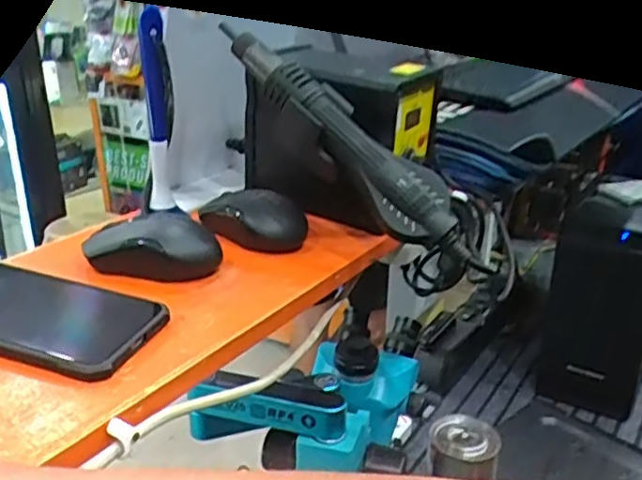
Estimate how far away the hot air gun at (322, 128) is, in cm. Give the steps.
Edge pixels: (220, 24), (457, 223)
Physical span ≈ 25.8 cm
Apparent span = sqrt((457 - 220)^2 + (223 - 24)^2) = 309 px
Focal length ≈ 670 px
Distance = focal length * physical span / apparent span = 670 * 25.8 / 309 = 55.9 cm
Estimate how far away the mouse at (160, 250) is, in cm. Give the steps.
Edge pixels: (81, 248), (221, 248)
Physical span ≈ 10.8 cm
Apparent span = 221 - 81 = 140 px
Distance = focal length * physical span / apparent span = 670 * 10.8 / 140 = 51.7 cm
